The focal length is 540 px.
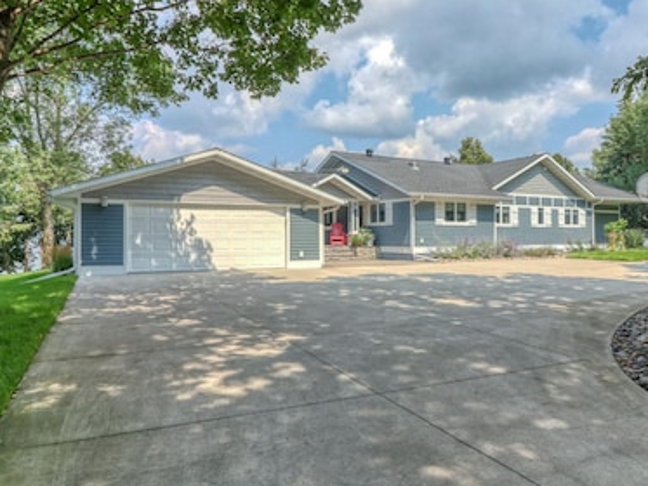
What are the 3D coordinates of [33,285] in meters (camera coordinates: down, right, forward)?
(0.98, -6.68, 13.22)

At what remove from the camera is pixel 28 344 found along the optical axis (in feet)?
19.9

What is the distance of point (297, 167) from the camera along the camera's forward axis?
165 ft

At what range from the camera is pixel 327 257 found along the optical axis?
2144cm

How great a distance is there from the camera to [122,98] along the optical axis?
459 inches

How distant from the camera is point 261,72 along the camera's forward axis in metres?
9.36

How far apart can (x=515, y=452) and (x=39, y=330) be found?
19.2ft

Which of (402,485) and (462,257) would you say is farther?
(462,257)

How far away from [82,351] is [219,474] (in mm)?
3460

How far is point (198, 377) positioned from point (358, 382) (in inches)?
54.9

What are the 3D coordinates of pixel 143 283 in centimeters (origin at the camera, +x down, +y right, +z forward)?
(93, -409, 1281)

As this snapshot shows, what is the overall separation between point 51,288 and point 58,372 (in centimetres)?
757

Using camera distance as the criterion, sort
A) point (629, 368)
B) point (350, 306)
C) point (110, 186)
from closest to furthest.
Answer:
point (629, 368)
point (350, 306)
point (110, 186)

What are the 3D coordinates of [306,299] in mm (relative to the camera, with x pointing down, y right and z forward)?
(970, -269, 9382)

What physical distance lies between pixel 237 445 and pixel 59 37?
31.5ft

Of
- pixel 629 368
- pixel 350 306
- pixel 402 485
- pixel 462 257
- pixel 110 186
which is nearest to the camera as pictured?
pixel 402 485

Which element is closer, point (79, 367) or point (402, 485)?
point (402, 485)

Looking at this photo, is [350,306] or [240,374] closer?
[240,374]

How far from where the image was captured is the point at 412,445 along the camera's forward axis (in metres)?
3.28

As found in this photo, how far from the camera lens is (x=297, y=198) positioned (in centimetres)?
1772

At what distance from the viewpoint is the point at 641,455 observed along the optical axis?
3.07 meters

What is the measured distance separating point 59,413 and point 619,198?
92.4 ft

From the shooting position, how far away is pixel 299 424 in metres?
3.65
